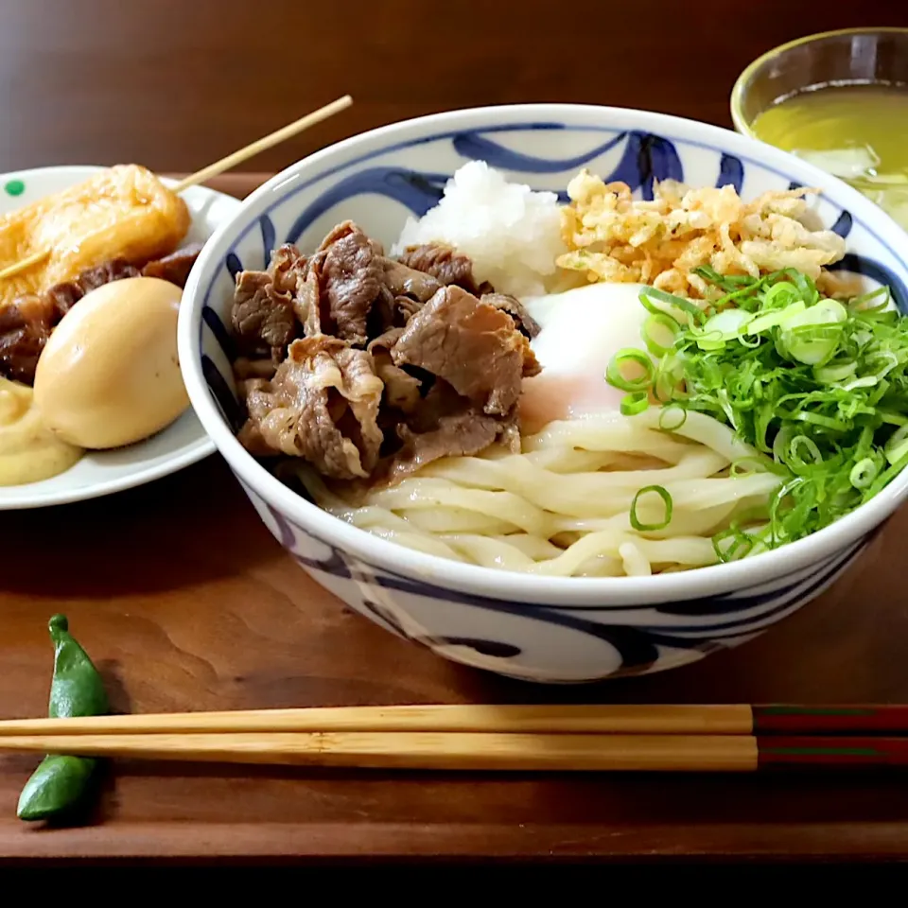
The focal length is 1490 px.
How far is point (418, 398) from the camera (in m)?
0.326
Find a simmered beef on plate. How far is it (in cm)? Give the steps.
Pixel: (376, 357)
Edges: (240, 346), (535, 372)
Apparent span = √((535 − 240)² + (372 − 346)²) = 296 px
Real span ≈ 6.4 cm
Distance from the camera = focal length × real span ÷ apparent span = 1490 × 6.4 ÷ 296 = 32.2 cm
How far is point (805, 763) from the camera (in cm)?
30.8
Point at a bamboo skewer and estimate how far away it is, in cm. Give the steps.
Pixel: (265, 144)
Edges: (174, 189), (352, 98)
Apparent span = √((352 − 174)² + (189 − 98)²) = 200 px
Real span ≈ 5.9 cm
Distance from the camera = focal length × real span ÷ apparent span = 1490 × 5.9 ÷ 200 = 44.0 cm
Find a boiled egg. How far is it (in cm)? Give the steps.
Pixel: (113, 366)
Edges: (74, 444), (157, 279)
Apparent span = √((157 − 74)² + (444 − 279)²) = 185 px
Real span ≈ 4.9 cm
Distance from the camera = focal length × real span ÷ apparent span = 1490 × 4.9 ÷ 185 = 39.5 cm
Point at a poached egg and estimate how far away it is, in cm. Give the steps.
Pixel: (579, 351)
Edges: (532, 432), (615, 285)
Apparent span = √((615 − 532)² + (432 − 285)²) = 169 px
Real span ≈ 3.9 cm
Distance from the camera = focal length × real span ÷ apparent span = 1490 × 3.9 ÷ 169 = 34.4 cm
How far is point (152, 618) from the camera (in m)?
0.349
